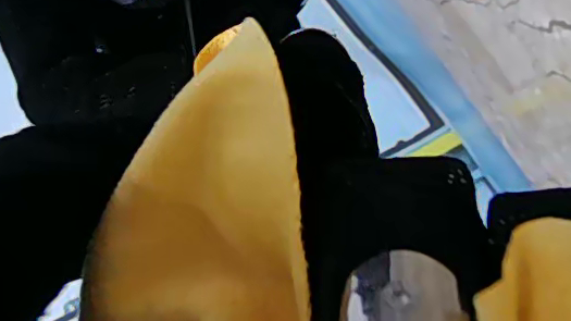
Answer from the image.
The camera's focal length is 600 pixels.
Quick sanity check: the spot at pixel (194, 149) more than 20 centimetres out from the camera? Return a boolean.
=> False
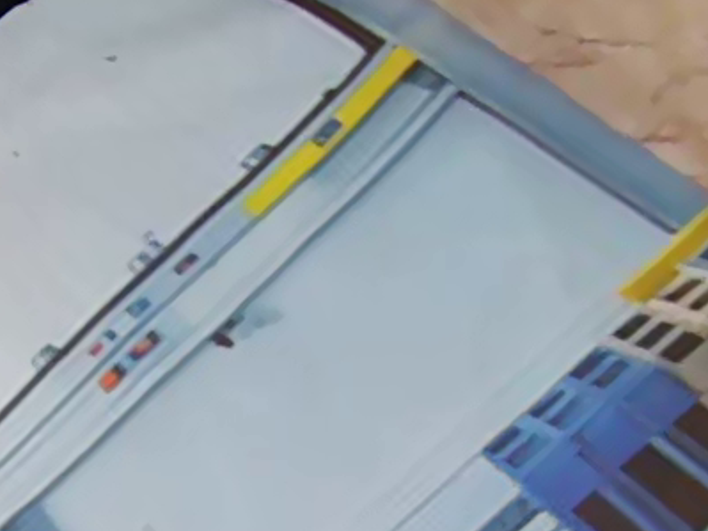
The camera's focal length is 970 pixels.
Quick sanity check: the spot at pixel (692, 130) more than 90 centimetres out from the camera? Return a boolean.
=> False
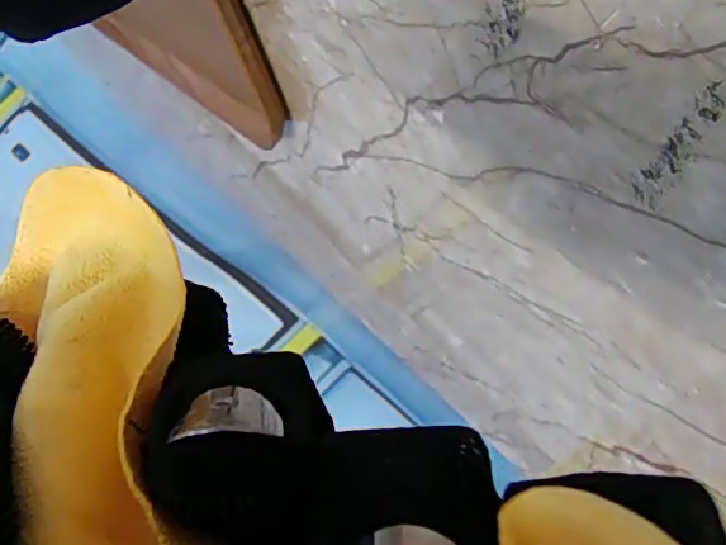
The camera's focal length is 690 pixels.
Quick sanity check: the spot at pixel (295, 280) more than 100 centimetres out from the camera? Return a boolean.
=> False
